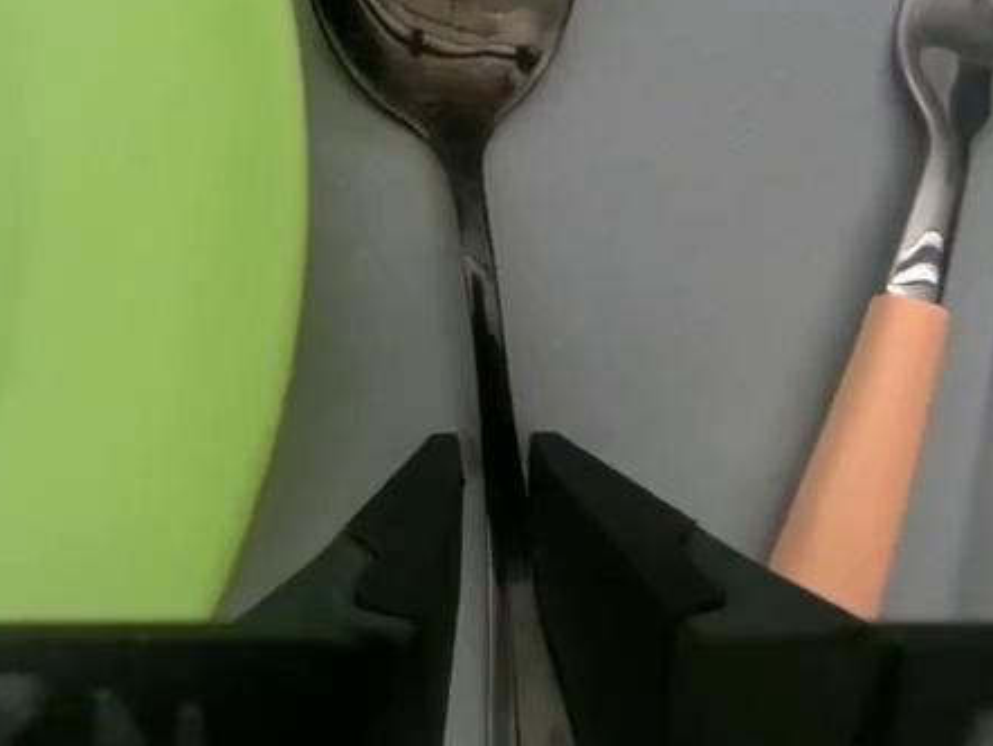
**Question:** Direction to move the orange-handled fork at (890, 367) so it's aligned with the gripper (right/left, image frame)?
**Answer:** left

**Question:** which way does the orange-handled fork at (890, 367) need to move to get to the dark spoon at (445, 30)? left or right?
**Answer:** left

**Question:** After a forward step of 1 cm, would the gripper's fingertips sit beyond the dark spoon at (445, 30)? Yes or no?
**Answer:** No.

